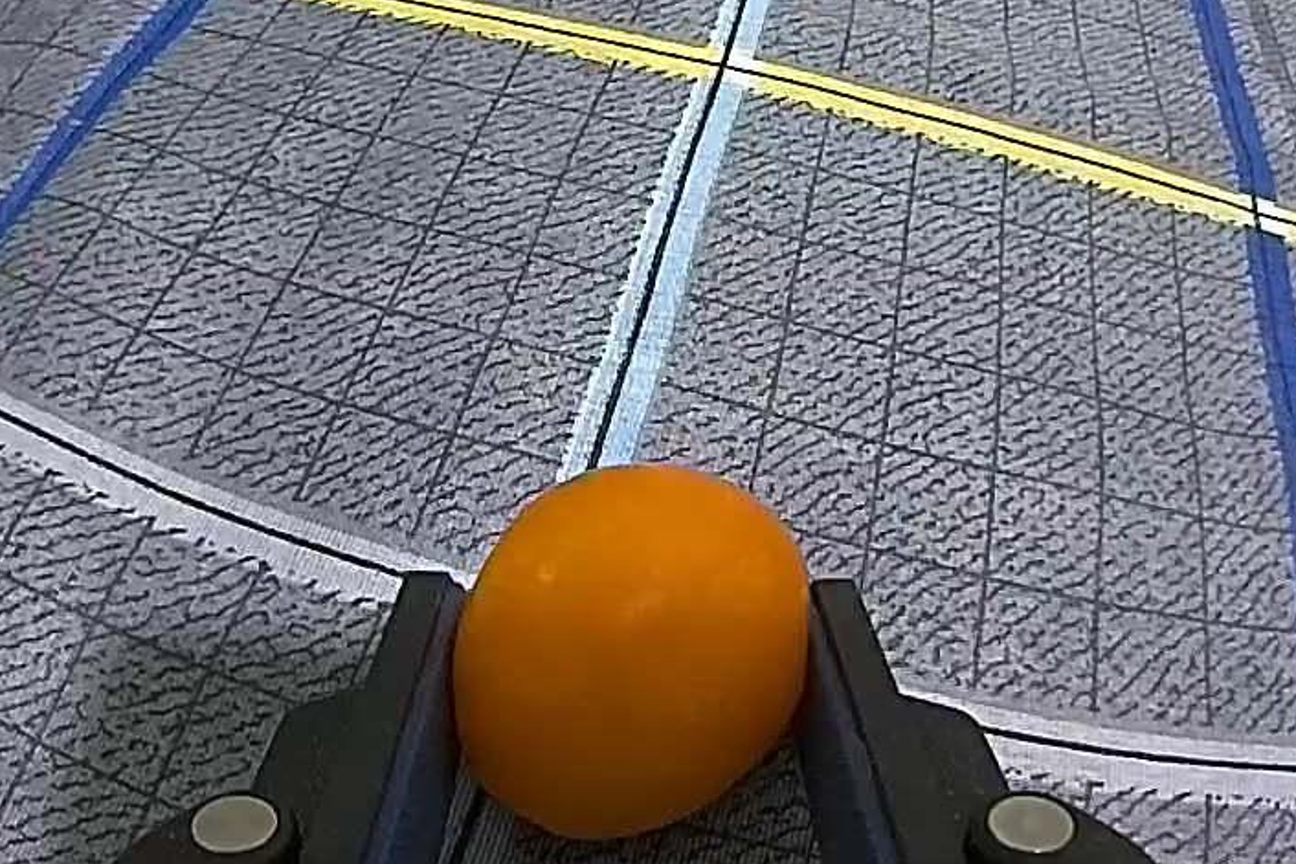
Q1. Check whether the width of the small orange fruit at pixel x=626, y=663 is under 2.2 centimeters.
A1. No.

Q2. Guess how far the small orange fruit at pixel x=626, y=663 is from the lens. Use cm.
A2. I'd say 9.8 centimeters.

